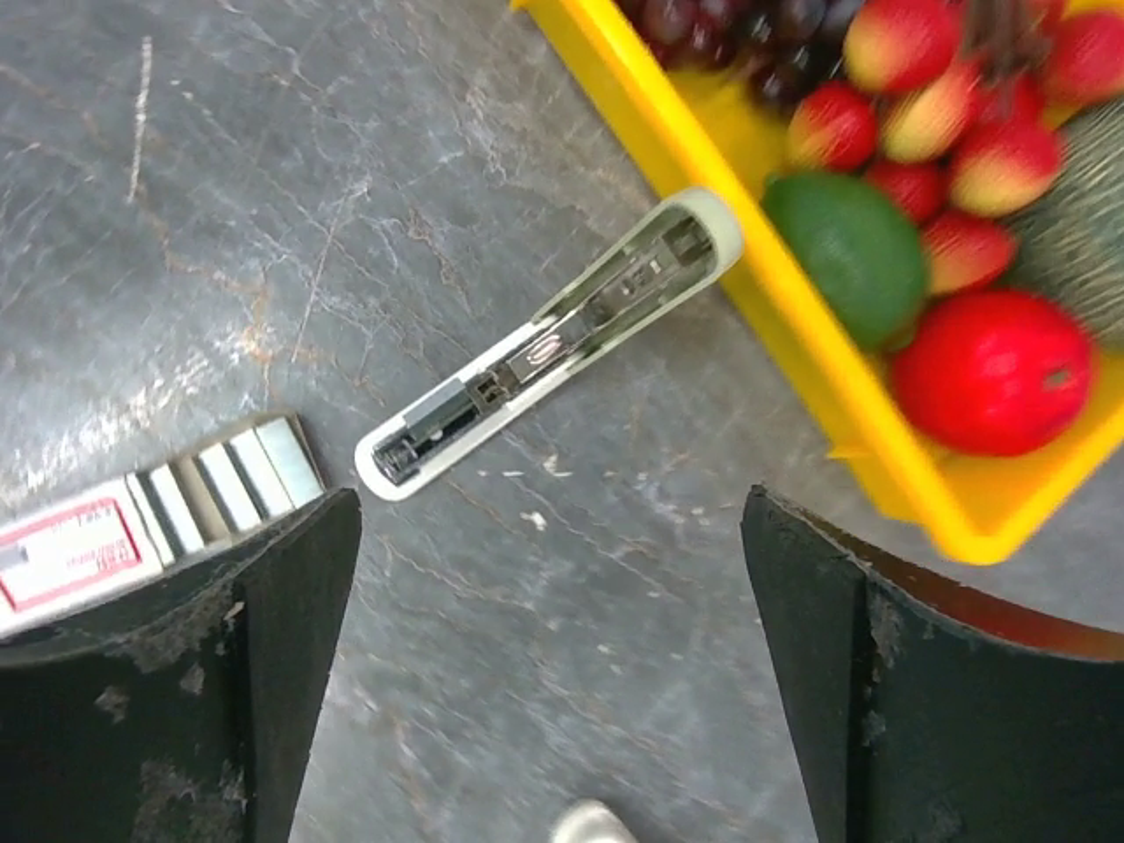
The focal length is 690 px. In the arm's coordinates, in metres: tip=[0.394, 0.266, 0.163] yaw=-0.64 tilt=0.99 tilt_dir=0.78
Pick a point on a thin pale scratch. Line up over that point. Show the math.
Thin pale scratch: at (146, 44)
Where the gripper would land: (474, 498)
Offset right in the picture: about -0.135 m
Offset up in the picture: about 0.186 m
Picture right, in the arm's axes = (cos(yaw), sin(yaw)) = (cos(-0.64), sin(-0.64)) = (0.802, -0.597)
Picture up, in the arm's axes = (-sin(yaw), cos(yaw)) = (0.597, 0.802)
Move = offset right * picture right + offset up * picture up = -0.135 * (0.802, -0.597) + 0.186 * (0.597, 0.802) = (0.003, 0.230) m
Goal = tip + move = (0.394, 0.266) + (0.003, 0.230) = (0.397, 0.496) m
Length of the move = sqrt(0.003^2 + 0.230^2) = 0.230 m
Lined up before the move (within 0.02 m)? 0.230 >= 0.02, so no
